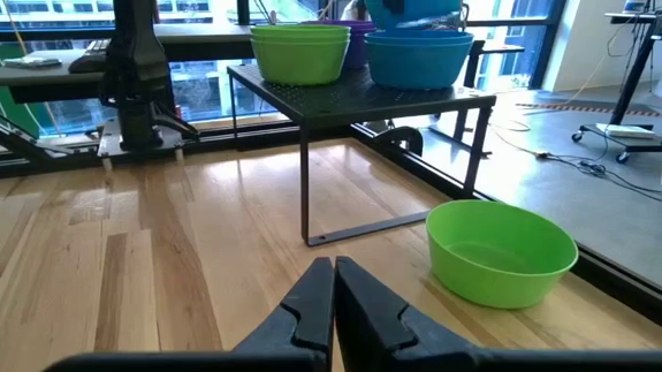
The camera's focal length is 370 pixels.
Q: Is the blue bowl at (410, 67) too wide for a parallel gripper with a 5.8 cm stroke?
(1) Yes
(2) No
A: 2
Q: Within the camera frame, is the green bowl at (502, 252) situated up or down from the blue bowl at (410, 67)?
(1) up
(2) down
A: 2
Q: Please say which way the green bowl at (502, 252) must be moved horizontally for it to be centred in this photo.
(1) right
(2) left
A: 2
